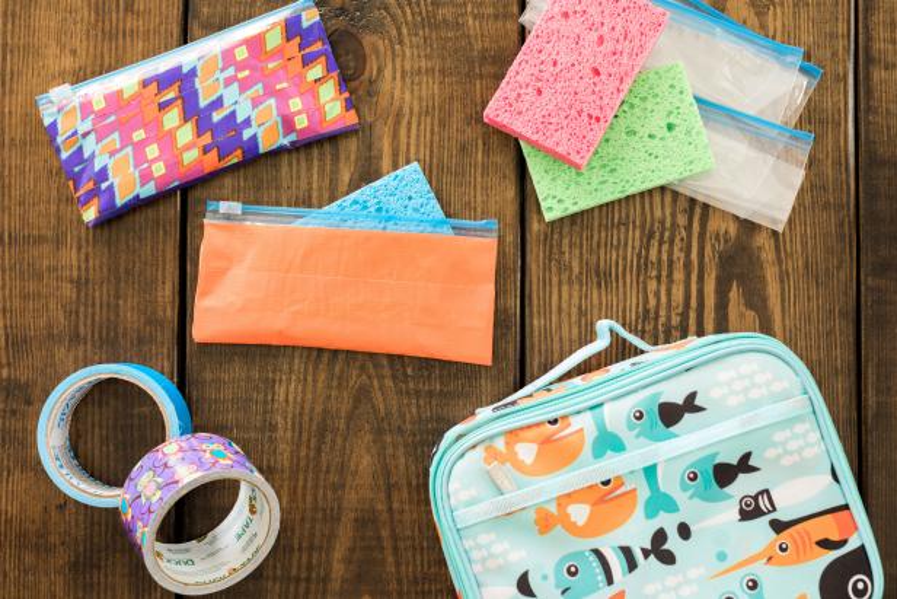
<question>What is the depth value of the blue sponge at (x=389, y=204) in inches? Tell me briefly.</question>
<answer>Roughly 29.5 inches from the viewpoint.</answer>
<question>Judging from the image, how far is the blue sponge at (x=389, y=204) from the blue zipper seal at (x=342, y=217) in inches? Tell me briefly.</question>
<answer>Somewhere around 1.1 inches.</answer>
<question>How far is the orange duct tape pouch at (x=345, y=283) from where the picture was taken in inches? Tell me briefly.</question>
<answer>The orange duct tape pouch at (x=345, y=283) sits about 29.3 inches away.</answer>
